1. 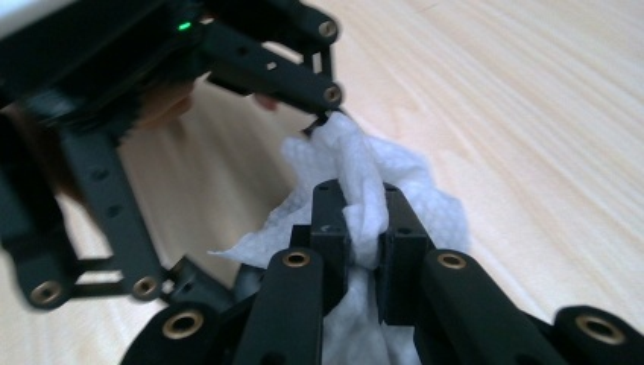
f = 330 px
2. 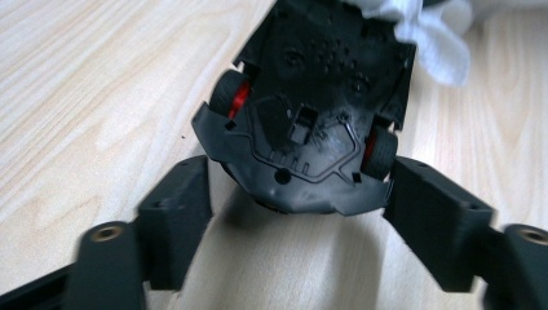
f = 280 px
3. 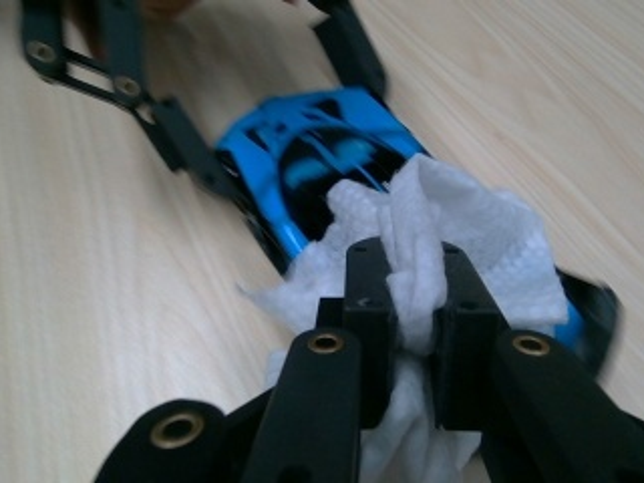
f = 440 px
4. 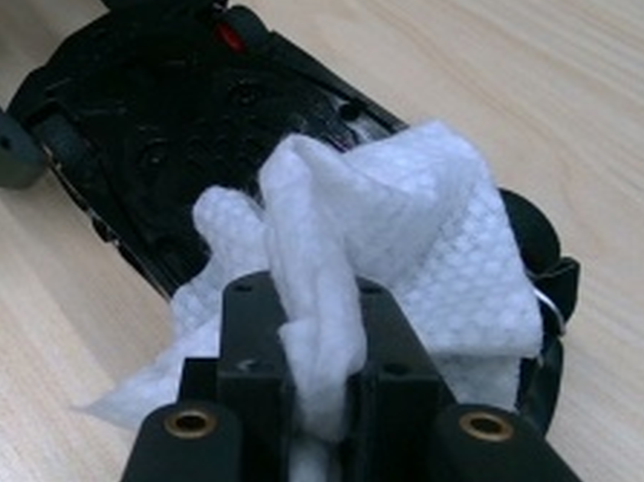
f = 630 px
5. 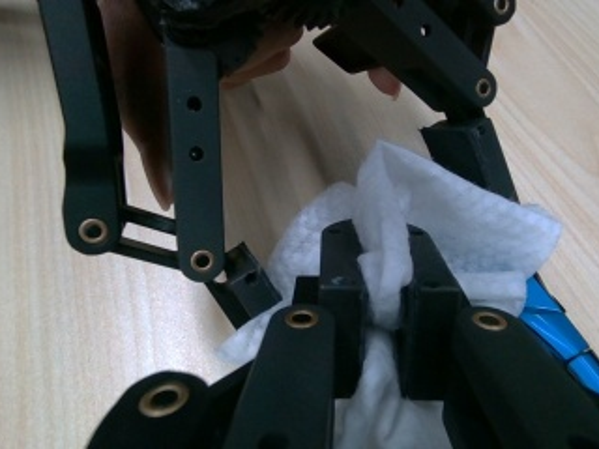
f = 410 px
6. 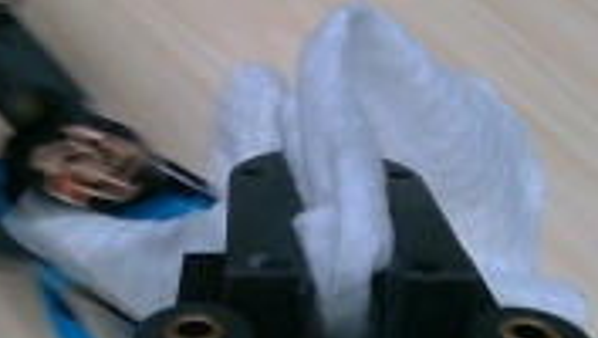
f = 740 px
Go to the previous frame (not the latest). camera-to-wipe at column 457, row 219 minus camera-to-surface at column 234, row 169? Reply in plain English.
Around -7.1 centimeters, I think.
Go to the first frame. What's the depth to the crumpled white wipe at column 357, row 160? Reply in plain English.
I'd estimate 9.3 centimeters.
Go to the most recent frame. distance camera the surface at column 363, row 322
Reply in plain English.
8.5 centimeters from the camera.
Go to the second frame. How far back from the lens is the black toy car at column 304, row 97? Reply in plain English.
Close to 8.6 centimeters.
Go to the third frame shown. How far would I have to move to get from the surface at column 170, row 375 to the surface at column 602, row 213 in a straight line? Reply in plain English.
It comes to 16.6 centimeters.
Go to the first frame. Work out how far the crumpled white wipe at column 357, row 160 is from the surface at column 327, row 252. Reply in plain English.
Around 3.0 centimeters.
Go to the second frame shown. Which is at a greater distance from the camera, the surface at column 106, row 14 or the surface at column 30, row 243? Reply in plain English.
the surface at column 106, row 14
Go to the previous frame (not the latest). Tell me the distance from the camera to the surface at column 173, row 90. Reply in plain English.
8.3 centimeters, roughly.
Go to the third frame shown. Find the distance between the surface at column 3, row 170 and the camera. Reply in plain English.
Looks like 18.4 centimeters.
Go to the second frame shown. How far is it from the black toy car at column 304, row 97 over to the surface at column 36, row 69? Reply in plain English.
~14.6 centimeters
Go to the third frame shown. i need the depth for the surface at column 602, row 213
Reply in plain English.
Looks like 16.1 centimeters.
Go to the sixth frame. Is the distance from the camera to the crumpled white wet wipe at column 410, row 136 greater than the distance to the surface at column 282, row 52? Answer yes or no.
no
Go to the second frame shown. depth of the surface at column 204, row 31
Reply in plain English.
About 16.4 centimeters from the camera.
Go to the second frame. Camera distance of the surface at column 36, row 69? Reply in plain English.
Approximately 14.3 centimeters.
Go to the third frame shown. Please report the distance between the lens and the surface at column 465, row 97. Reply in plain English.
About 19.9 centimeters.
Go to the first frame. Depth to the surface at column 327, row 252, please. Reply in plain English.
7.5 centimeters.
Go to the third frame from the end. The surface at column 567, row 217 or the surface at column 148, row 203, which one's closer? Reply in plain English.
The surface at column 148, row 203 is in front.
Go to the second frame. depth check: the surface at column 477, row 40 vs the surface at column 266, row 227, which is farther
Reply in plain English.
The surface at column 477, row 40 sits farther back.
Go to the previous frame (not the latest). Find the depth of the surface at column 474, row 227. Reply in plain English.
That's 9.0 centimeters.
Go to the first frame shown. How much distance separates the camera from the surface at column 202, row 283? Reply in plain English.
Roughly 9.3 centimeters from the viewpoint.
